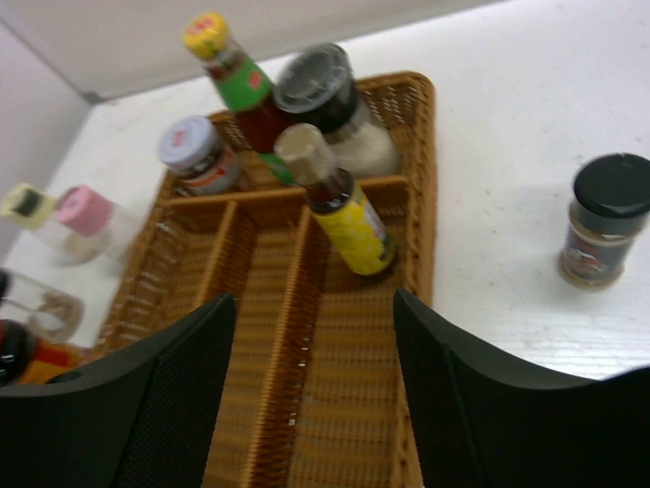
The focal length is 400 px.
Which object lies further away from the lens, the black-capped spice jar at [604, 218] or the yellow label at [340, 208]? yellow label
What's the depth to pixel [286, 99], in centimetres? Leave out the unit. 29.8
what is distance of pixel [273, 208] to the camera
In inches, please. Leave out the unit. 15.2
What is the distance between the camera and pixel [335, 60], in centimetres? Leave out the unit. 28.7
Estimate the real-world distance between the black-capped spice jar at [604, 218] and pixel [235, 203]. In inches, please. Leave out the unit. 11.6
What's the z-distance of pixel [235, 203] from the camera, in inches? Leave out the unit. 15.1
